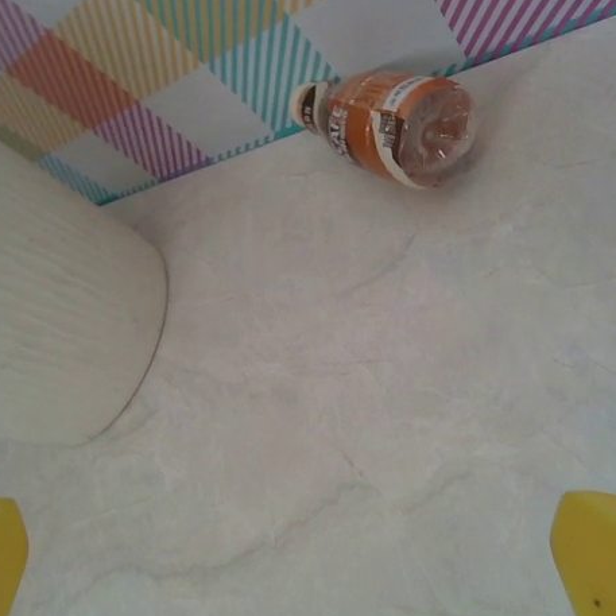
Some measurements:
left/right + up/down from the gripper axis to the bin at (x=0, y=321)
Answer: Left 7.3 inches, down 3.2 inches
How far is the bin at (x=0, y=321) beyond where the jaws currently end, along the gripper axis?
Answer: About 9.6 inches
